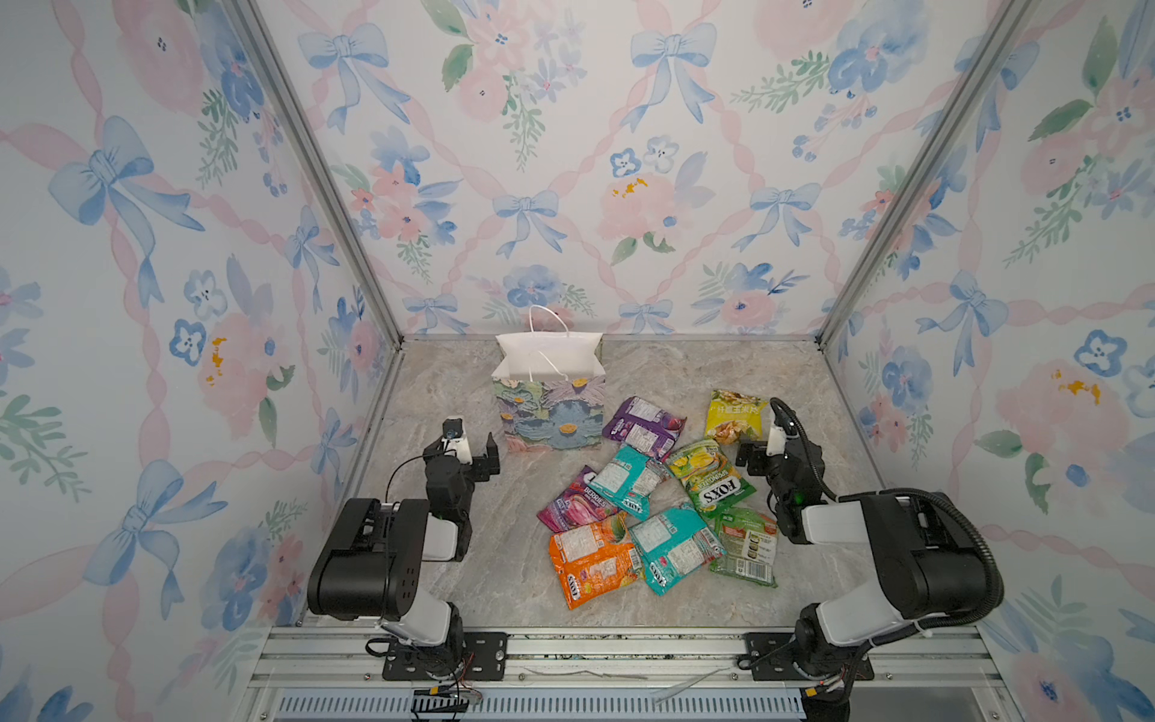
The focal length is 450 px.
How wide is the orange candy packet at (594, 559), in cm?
15.1
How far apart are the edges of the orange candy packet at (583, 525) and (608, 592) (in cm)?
12.5
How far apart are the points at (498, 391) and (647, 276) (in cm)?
51.6
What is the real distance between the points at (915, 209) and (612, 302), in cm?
68.4
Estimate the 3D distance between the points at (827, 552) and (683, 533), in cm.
28.5
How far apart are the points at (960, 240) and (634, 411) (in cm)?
69.7
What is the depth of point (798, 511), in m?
0.71
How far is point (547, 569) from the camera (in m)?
0.85
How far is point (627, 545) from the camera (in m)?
0.84
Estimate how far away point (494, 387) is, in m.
0.82
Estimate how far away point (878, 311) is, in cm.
105.9
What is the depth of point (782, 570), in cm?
84.9
